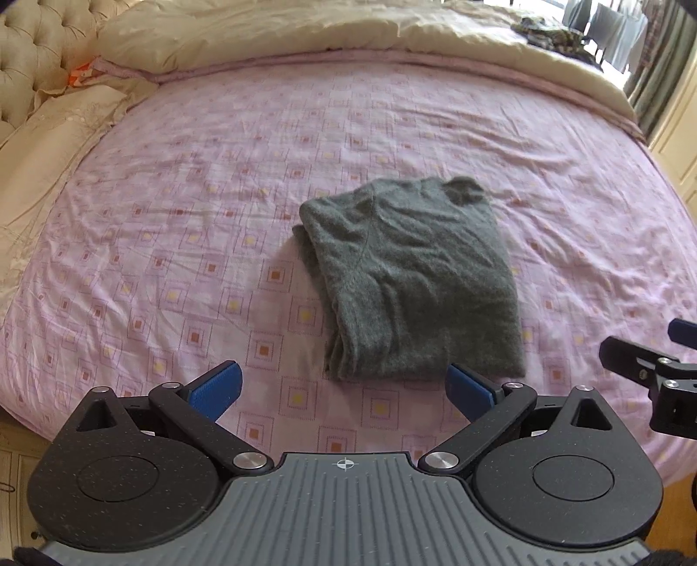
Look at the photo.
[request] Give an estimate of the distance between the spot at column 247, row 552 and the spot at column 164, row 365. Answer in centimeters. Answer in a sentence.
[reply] The 3D distance between the spot at column 247, row 552 and the spot at column 164, row 365 comes to 33.1 cm.
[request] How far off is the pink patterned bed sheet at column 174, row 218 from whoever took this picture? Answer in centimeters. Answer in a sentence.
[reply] The pink patterned bed sheet at column 174, row 218 appears at a camera distance of 40.3 cm.
